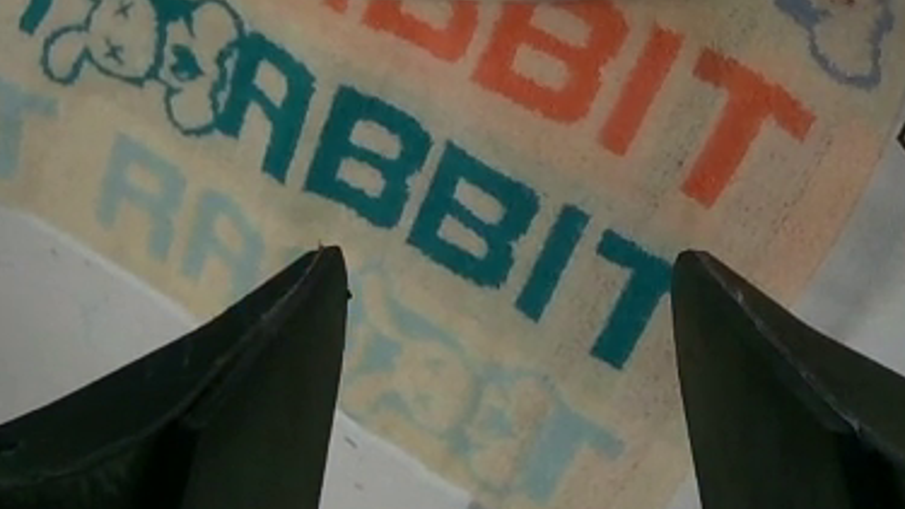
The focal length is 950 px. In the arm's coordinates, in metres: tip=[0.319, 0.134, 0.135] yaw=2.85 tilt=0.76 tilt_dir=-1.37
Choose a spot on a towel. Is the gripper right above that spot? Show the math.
Towel: at (225, 30)
Spot straight below the gripper: (697, 127)
Offset right in the image ≈ -0.159 m
Offset up in the image ≈ 0.021 m
Image right, in the arm's axes = (cos(yaw), sin(yaw)) = (cos(2.85), sin(2.85)) = (-0.958, 0.287)
Image up, in the arm's axes = (-sin(yaw), cos(yaw)) = (-0.287, -0.958)
Move = offset right × image right + offset up × image up = -0.159 × (-0.958, 0.287) + 0.021 × (-0.287, -0.958) = (0.146, -0.066) m
Goal = tip + move = (0.319, 0.134) + (0.146, -0.066) = (0.465, 0.068) m
Distance to move = √(0.146² + (-0.066)²) = 0.160 m
Lined up (within 0.02 m)? 0.160 ≥ 0.02, so no
